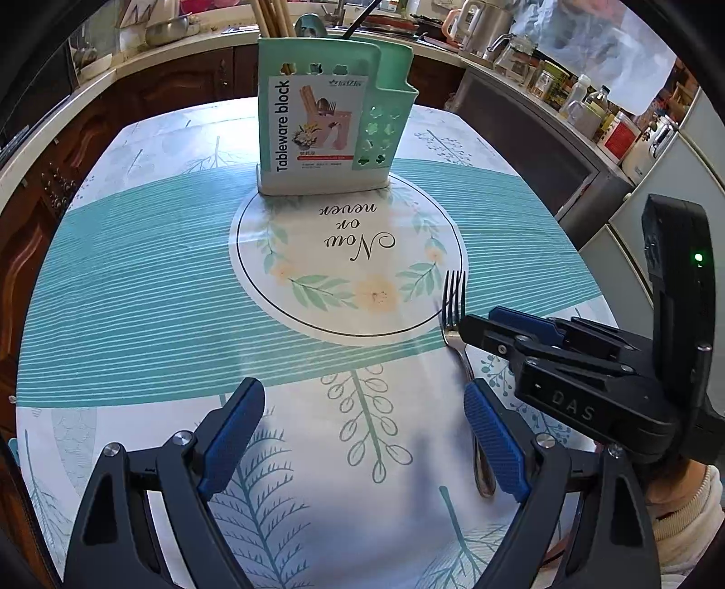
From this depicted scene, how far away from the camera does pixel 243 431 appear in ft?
0.298

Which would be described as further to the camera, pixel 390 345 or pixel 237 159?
pixel 237 159

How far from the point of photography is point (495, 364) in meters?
0.192

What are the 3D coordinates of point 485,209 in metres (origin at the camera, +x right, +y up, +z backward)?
(0.146, 0.116, -0.291)

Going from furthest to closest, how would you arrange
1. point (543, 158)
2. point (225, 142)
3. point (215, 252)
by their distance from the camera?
point (543, 158) → point (225, 142) → point (215, 252)

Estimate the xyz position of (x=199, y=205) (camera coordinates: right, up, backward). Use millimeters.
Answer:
(-148, 94, -212)

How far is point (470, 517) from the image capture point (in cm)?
13.3

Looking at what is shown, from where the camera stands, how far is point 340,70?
0.140 meters

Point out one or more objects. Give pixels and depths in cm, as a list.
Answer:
- worktop [136, 290]: 16.2 cm
- mint-green perforated plastic cutlery holder [333, 118]: 17.5 cm

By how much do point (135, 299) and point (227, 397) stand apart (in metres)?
0.109

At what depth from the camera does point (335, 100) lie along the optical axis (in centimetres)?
16.2

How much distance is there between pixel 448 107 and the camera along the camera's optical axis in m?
0.800

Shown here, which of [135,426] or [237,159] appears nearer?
[135,426]

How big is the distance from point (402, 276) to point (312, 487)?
6.34 inches

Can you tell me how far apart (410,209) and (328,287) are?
4.88 inches

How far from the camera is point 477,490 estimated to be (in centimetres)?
14.3

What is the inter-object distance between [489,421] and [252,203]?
0.238m

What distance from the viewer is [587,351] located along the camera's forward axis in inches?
5.42
